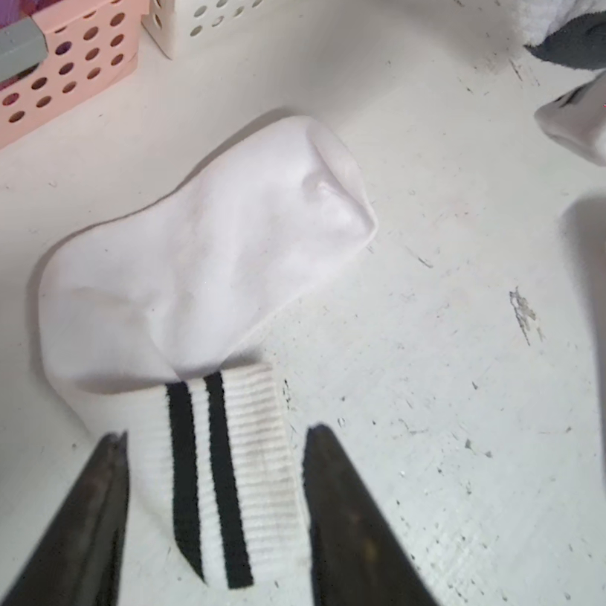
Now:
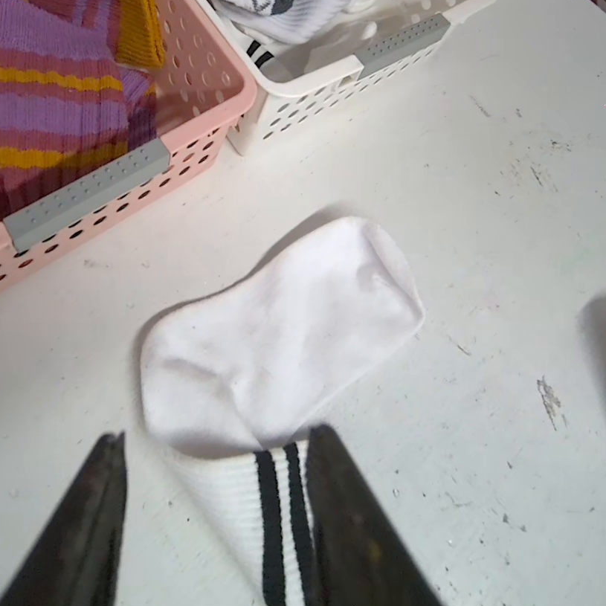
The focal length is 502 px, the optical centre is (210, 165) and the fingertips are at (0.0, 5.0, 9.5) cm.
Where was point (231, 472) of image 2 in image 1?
[136, 406]
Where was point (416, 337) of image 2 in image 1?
[368, 250]
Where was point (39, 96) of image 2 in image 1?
out of view
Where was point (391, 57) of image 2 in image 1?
out of view
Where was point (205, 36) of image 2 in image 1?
out of view
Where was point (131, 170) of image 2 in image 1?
out of view
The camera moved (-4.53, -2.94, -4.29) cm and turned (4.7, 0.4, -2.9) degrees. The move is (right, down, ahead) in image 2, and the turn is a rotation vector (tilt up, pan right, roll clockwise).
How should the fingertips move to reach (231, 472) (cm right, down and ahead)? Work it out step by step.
In image 1: (136, 406)
Lens distortion: small
With the camera's turn undone = (136, 406) rotated by (-4.7, -0.4, 2.9) degrees = (115, 455)
Disparity in x = 115 - 231 = -116 px
Pixels from centre = 115 - 210 = -95 px
Depth = (focal length * move right - pixels from centre * move ahead) / disparity = (502 * (-4.53) - (-95) * (-4.29)) / (-116) = (-2274.06 - 407.55) / (-116) = -2681.61 / (-116) = 23.1 cm
Right of the camera ≈ 0.9 cm
Down from the camera ≈ 13.2 cm
From the fingertips = (right, down, depth) - fingertips = (0.9, 13.2, 23.1) - (0.0, 5.0, 9.5) = (0.9, 8.2, 13.6) cm
Is that point where the fingertips would close? no
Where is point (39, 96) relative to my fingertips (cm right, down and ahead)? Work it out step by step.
In image 1: out of view, so can't triangulate
Depth ≈ 28.7 cm
Right of the camera ≈ -9.8 cm
Down from the camera ≈ -3.7 cm
From the fingertips = (right, down, depth) - fingertips = (-9.8, -3.7, 28.7) - (0.0, 5.0, 9.5) = (-9.8, -8.7, 19.2) cm
Is that point where the fingertips would close? no
